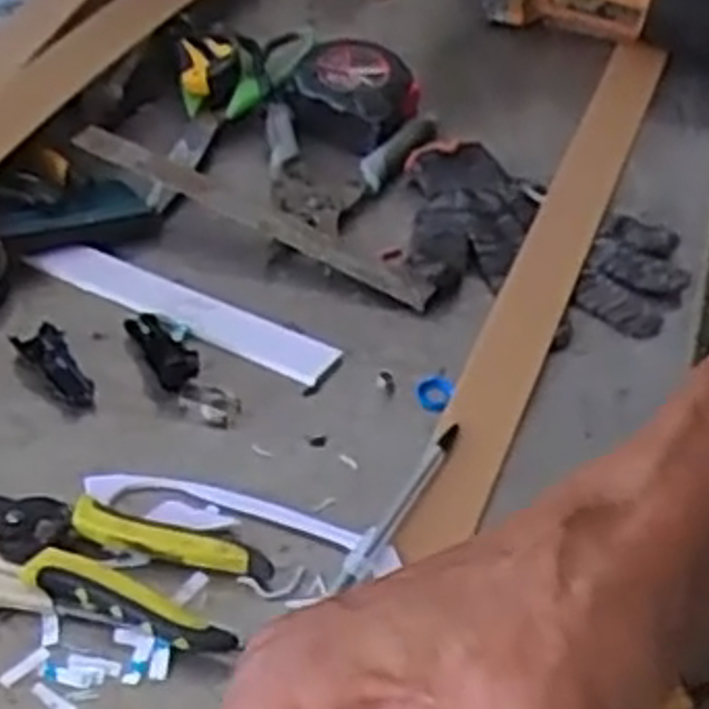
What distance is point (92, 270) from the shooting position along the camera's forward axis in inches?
29.04

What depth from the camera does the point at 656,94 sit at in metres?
0.975

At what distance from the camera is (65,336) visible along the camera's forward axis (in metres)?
0.685

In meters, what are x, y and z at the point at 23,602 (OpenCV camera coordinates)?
(-0.152, 0.114, 0.553)

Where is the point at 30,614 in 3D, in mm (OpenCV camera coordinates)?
(-149, 120, 555)

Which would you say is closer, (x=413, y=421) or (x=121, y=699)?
(x=121, y=699)

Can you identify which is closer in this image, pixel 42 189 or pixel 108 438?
pixel 108 438

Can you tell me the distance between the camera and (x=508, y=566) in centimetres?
24.6

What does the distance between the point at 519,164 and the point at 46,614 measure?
0.549m

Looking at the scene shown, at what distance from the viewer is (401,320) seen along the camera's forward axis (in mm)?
731

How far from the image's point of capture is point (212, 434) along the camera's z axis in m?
0.652

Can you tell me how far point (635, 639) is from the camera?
233 millimetres

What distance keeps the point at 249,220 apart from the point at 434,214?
11.8 cm

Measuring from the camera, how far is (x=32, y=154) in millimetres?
779

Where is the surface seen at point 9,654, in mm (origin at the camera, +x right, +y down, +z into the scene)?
(-155, 135, 540)

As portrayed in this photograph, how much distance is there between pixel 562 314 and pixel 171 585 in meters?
0.299

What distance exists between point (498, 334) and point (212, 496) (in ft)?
0.654

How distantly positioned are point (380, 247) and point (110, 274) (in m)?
0.172

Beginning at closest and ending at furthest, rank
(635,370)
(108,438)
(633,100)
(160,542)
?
(160,542) < (108,438) < (635,370) < (633,100)

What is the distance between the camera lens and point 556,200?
833mm

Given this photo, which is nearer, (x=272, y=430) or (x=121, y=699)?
(x=121, y=699)

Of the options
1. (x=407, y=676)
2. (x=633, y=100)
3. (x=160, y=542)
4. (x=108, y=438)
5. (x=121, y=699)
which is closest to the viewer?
(x=407, y=676)

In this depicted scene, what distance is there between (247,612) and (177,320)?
0.687 ft
